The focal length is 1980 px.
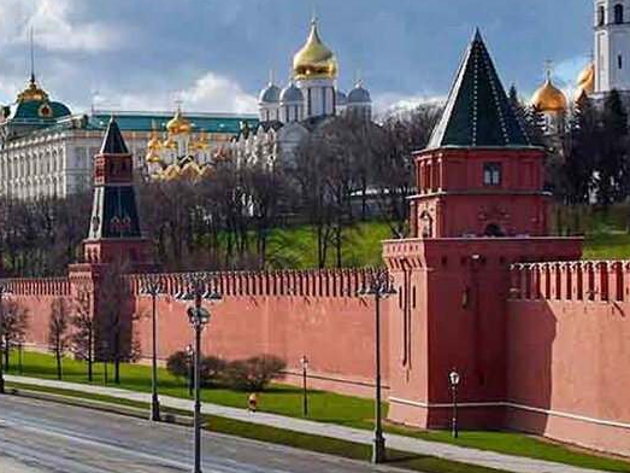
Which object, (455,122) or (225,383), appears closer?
(455,122)

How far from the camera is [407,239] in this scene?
5708 cm

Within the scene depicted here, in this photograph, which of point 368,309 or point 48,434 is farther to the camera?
point 368,309

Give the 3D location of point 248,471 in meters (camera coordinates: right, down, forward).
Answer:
(-1.55, 5.48, 46.20)

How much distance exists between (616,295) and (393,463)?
741 cm

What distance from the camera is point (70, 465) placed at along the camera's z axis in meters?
47.4

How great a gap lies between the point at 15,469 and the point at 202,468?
6.96 m

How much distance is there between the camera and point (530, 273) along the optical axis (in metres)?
55.7

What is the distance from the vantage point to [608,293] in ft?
166

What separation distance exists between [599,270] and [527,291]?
5050 millimetres

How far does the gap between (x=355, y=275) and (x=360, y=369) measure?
10.7ft

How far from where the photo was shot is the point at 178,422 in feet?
197

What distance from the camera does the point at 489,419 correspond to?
56581mm

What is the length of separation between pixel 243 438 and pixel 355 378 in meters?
13.3

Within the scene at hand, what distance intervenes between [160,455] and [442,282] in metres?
11.0

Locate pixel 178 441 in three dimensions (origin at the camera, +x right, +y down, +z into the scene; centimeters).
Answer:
(-374, 561, 5419)

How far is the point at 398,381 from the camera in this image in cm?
5857

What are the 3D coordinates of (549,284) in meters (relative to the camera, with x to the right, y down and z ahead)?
(6.44, 1.30, 54.26)

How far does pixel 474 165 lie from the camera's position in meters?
57.6

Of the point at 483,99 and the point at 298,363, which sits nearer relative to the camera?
the point at 483,99

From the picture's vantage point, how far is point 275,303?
75.5 metres
